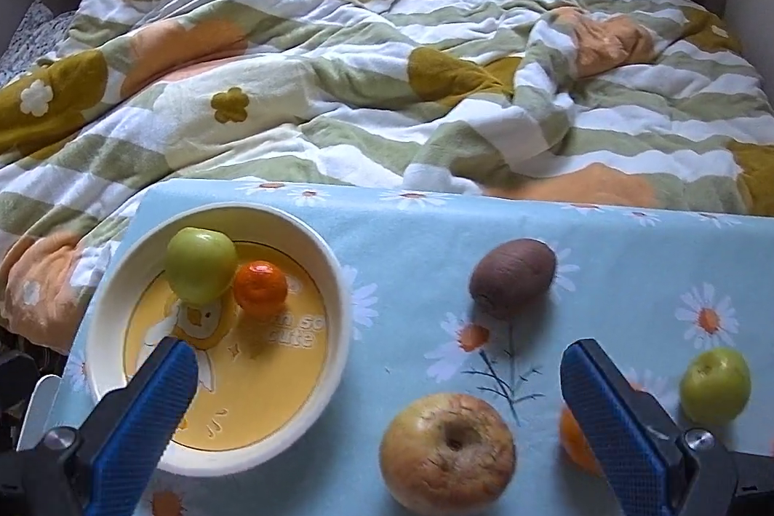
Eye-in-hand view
Input: To grab the yellow apple at (447, 453) from the side while staying clear of the small orange at (259, 285), approach from its right or left side, camera's view?
Output: right
Input: Suppose a camera move to centre the kiwi is too large. Which side of centre will the kiwi end up on, right or left?
Output: left
Input: Would a gripper moving from the small orange at (259, 285) to the kiwi need to go leftward in the frame?
Output: no
